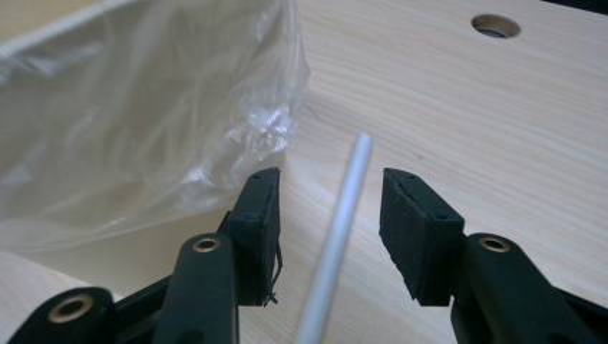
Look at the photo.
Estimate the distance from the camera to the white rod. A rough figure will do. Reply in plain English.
The white rod has a depth from the camera of 192 millimetres.
